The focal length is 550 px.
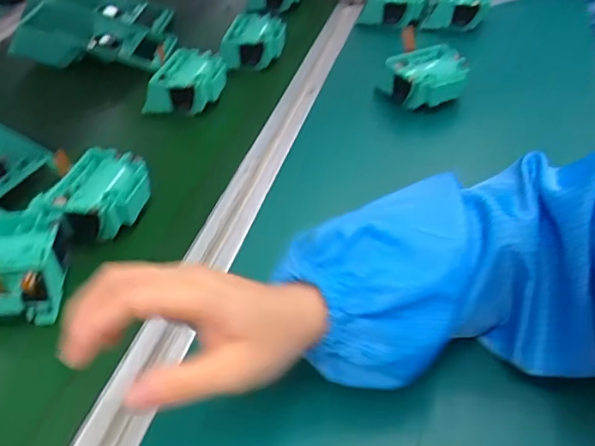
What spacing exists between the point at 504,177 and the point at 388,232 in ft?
0.392

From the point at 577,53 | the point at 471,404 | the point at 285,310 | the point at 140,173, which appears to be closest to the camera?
the point at 285,310

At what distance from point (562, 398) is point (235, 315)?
0.705 feet

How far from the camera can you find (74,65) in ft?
2.239

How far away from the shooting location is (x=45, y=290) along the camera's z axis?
15.45 inches

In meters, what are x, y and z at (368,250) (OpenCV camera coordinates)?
(0.041, 0.016, 0.322)

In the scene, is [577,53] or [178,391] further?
[577,53]

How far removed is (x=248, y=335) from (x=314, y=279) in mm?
62

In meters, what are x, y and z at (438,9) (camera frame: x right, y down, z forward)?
(0.178, -0.269, 0.700)

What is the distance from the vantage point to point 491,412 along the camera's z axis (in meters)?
0.345

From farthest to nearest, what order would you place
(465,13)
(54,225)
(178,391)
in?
(465,13), (54,225), (178,391)

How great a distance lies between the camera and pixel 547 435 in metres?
0.336

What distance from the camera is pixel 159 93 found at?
1.898ft

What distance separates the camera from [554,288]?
33.8 cm

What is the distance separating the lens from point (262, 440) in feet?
1.096

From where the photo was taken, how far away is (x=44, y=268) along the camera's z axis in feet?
1.264

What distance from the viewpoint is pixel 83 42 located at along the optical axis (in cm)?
68.4

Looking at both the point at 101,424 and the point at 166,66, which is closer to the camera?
the point at 101,424

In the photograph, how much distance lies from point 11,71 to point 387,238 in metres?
0.546

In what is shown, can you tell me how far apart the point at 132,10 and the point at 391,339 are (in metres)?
0.636

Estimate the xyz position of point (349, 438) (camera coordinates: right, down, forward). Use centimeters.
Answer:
(3.2, 13.3, 34.1)

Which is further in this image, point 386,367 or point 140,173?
point 140,173

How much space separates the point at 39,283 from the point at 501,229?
0.311 meters
